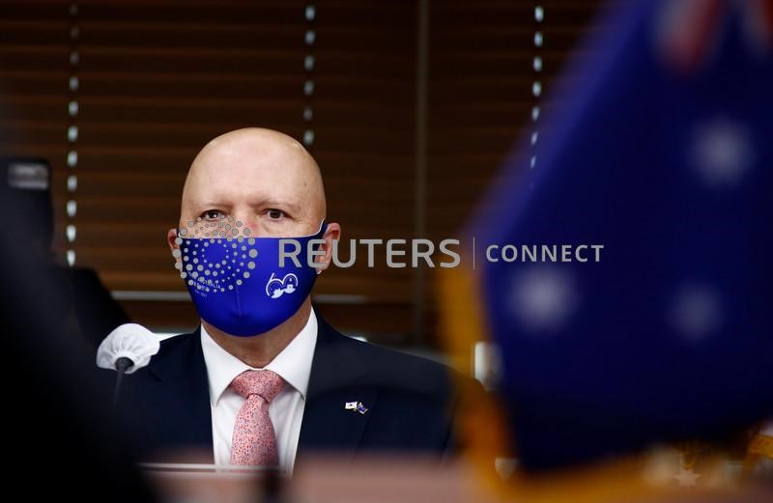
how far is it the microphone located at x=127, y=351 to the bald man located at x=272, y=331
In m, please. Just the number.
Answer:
0.17
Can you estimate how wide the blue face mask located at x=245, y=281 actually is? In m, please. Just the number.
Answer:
0.14
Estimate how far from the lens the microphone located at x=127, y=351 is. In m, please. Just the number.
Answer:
1.64
